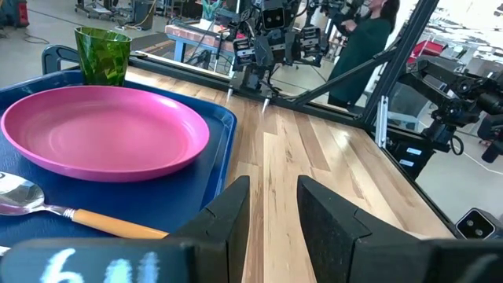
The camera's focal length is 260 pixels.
The spoon at column 21, row 195: offset from the fingertips, in the hand frame?
=> 22.4 cm to the left / 6.9 cm down / 10.5 cm forward
Which way and how far, on each of its three axes, should the hand travel to reach the handle at column 124, row 229?
=> 13.5 cm to the left / 10.5 cm down / 10.4 cm forward
